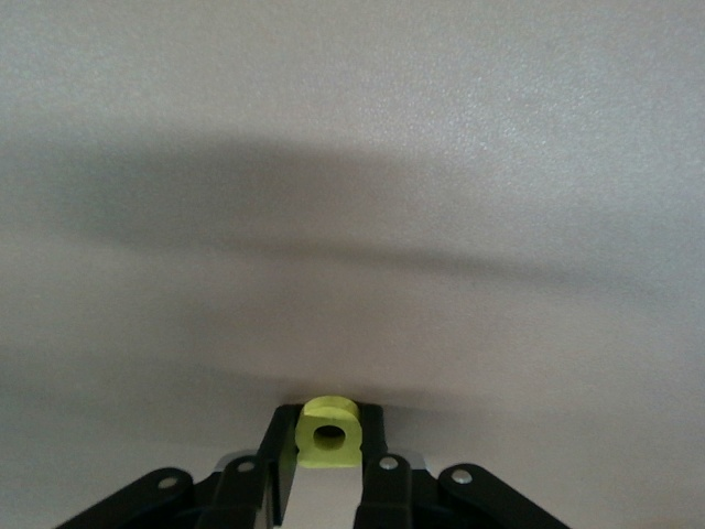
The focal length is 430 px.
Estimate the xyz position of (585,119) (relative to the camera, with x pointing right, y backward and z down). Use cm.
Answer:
(6.9, -12.8, -4.5)

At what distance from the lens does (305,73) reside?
12.6cm

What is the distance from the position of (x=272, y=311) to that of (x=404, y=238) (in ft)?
0.167

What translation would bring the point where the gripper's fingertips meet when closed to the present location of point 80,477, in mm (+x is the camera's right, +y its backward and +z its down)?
(-97, 0, 19)

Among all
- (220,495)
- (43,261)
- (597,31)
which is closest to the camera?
(220,495)

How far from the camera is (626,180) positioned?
0.133 meters

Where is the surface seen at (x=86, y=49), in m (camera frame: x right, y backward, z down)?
(-0.079, -0.125, -0.065)

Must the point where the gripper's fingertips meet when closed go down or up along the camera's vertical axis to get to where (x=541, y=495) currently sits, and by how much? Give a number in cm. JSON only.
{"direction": "down", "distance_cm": 2.6}

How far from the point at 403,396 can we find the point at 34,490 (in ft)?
0.490

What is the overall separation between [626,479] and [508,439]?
0.050 m

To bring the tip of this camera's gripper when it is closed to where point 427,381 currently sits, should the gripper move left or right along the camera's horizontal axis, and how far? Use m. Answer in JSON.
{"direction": "right", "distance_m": 0.036}

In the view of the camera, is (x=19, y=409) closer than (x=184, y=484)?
No

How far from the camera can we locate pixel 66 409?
15.7cm

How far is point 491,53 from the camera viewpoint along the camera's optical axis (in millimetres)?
124

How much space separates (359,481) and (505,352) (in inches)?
2.94

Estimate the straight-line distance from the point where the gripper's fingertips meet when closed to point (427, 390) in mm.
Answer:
42

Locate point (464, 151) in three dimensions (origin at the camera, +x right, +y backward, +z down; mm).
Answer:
(33, -131, -36)

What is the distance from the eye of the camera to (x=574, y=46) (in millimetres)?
123

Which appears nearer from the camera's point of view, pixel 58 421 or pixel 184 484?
pixel 184 484

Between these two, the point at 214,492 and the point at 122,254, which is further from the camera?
the point at 122,254

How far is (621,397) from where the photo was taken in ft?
0.501

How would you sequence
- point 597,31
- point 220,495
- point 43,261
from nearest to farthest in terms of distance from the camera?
point 220,495
point 597,31
point 43,261

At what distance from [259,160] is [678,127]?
0.128 m

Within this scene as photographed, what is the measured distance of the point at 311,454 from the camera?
0.153m

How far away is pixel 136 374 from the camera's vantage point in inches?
6.01

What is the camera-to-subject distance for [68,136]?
0.131 meters

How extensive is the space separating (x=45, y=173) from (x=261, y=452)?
0.111 metres
